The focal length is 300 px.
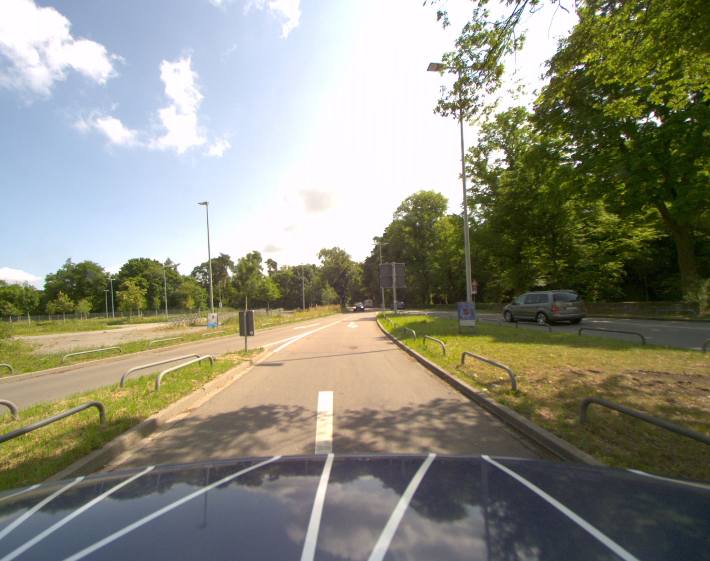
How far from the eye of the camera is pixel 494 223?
28.9 metres

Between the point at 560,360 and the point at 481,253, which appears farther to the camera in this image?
the point at 481,253

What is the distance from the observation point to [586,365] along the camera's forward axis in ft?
20.6

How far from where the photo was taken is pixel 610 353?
7.44 m

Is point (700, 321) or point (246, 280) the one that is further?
point (246, 280)

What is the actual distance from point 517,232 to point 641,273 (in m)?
11.6

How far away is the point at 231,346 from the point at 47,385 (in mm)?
6135

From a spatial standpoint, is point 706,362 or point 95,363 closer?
point 706,362

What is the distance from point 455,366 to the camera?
21.5 ft

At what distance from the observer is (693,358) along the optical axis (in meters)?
7.16

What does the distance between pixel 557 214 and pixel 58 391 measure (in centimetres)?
3004

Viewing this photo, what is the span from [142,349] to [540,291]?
57.4 meters

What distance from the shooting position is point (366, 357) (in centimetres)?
886

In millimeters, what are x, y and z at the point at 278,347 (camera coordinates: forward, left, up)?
(11004, 2930, -2555)

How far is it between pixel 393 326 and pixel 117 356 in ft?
42.3

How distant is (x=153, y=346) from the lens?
39.9 feet

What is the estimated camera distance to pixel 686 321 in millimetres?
15638

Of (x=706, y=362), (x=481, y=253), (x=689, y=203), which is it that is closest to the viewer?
(x=706, y=362)

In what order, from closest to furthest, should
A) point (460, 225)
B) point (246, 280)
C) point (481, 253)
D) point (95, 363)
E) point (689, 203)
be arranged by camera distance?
1. point (95, 363)
2. point (689, 203)
3. point (246, 280)
4. point (460, 225)
5. point (481, 253)

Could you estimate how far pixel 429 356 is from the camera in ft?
26.5

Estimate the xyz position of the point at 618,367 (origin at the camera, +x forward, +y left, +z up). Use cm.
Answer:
(597, -493, -166)

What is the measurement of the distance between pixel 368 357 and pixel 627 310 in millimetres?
18359

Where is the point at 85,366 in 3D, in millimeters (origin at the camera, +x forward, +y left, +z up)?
(8649, 8563, -2682)
